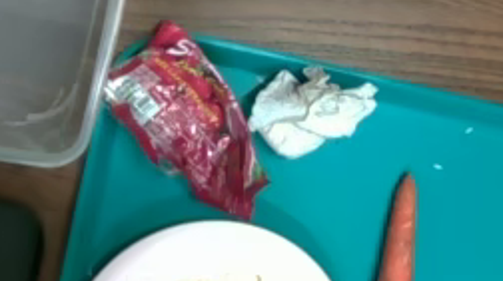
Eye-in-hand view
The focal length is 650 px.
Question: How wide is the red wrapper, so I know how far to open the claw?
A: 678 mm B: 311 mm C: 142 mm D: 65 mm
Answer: D

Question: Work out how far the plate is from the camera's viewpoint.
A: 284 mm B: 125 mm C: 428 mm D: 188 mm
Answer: C

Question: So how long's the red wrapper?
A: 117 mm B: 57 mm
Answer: A

